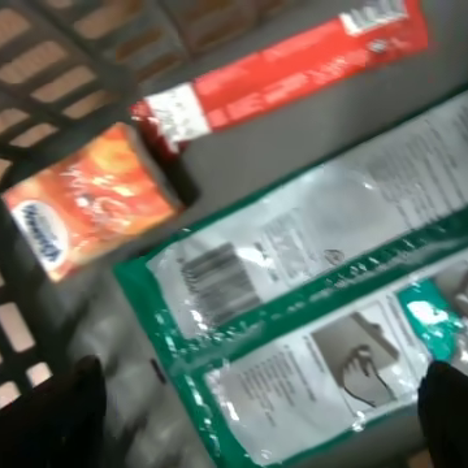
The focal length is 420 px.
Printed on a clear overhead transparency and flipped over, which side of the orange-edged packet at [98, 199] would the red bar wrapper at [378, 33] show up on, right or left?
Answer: Left.
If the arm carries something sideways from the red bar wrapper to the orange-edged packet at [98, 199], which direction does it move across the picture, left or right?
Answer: Left.
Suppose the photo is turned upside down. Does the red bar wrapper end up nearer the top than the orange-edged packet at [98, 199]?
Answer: No.
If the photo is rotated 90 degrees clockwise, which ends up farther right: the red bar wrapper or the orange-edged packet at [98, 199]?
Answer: The red bar wrapper.
